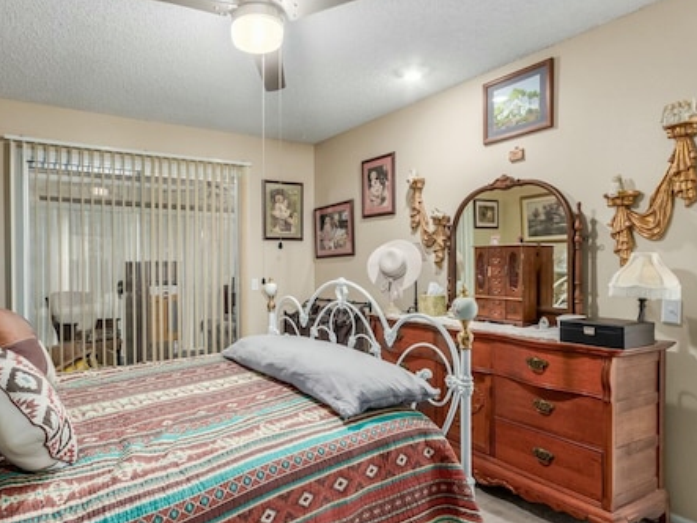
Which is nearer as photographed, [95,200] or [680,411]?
[680,411]

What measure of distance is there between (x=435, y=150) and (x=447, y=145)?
0.40 ft

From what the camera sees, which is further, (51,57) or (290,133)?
(290,133)

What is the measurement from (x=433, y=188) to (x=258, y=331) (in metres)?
2.12

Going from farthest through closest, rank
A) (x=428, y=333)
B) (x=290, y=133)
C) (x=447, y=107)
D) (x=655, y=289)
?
(x=290, y=133)
(x=447, y=107)
(x=428, y=333)
(x=655, y=289)

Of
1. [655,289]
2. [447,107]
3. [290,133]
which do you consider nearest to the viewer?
[655,289]

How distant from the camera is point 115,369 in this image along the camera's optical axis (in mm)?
2171

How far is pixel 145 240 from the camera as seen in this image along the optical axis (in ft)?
12.0

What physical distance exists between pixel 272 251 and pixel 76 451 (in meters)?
3.42

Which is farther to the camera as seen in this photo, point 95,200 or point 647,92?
point 95,200

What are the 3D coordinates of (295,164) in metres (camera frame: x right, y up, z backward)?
(-0.58, 1.01, -4.72)

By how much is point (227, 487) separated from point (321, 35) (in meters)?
2.34

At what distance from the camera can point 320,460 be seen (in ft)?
4.47

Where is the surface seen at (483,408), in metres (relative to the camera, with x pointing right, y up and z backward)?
(0.75, -0.84, -2.68)

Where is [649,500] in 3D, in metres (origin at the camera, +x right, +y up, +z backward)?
(1.39, -1.13, -2.32)

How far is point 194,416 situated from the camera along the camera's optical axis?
1527 mm

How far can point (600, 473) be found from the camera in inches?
86.4

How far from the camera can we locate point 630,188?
2.62 meters

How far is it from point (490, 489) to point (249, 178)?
10.6ft

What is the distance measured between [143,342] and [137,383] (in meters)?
1.90

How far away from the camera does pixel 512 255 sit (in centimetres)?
289

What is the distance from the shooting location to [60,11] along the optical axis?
6.95 ft

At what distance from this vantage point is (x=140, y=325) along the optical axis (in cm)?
364
